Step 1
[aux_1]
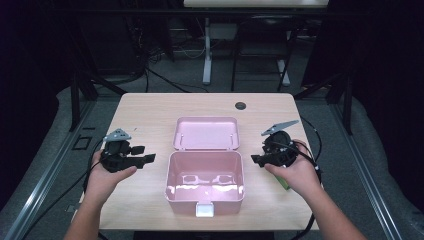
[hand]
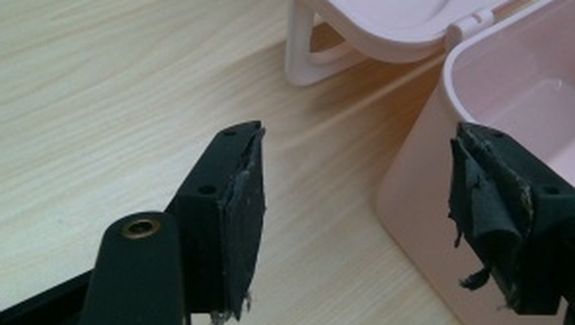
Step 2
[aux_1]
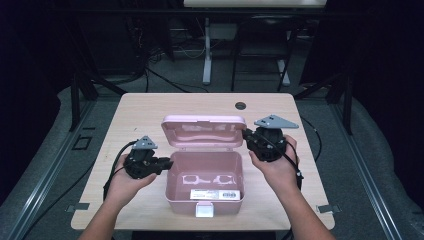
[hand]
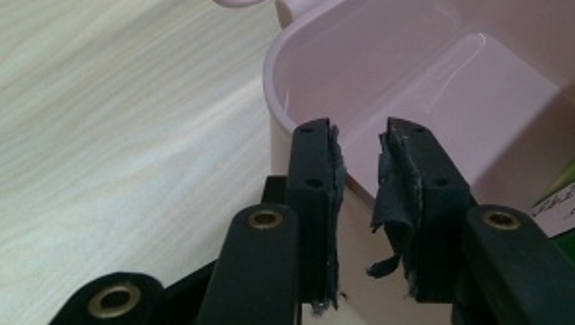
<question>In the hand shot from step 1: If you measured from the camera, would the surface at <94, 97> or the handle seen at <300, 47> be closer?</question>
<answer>the handle seen at <300, 47></answer>
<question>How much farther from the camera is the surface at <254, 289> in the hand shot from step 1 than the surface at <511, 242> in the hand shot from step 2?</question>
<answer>0.171 metres</answer>
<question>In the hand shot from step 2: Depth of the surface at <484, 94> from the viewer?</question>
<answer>0.270 metres</answer>
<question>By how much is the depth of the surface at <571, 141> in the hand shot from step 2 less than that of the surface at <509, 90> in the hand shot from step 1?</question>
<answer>0.039 metres</answer>
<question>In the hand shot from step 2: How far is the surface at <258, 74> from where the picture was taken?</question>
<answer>0.270 metres</answer>
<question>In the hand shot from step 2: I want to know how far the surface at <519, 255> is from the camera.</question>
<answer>0.061 metres</answer>
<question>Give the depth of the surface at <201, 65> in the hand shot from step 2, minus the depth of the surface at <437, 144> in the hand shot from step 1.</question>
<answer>0.102 metres</answer>
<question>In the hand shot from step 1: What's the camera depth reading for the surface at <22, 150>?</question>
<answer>0.263 metres</answer>
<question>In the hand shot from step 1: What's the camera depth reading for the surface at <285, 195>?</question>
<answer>0.261 metres</answer>
